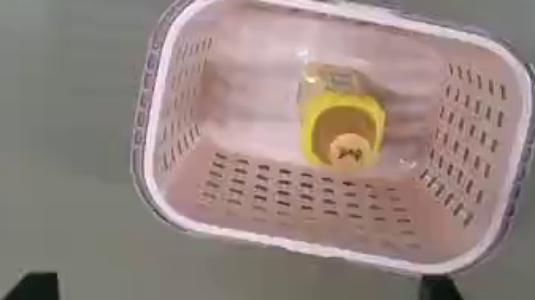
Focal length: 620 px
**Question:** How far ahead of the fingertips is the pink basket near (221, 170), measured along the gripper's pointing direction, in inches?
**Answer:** 15.5 in or so.

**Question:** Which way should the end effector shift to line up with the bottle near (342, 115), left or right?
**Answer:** Should be right.

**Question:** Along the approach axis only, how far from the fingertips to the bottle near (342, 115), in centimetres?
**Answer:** 29.9 cm ahead.

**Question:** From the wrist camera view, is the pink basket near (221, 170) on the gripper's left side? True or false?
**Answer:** True

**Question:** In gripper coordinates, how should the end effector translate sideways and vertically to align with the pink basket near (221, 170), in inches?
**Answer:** Move 1.9 in left and 3.0 in down.

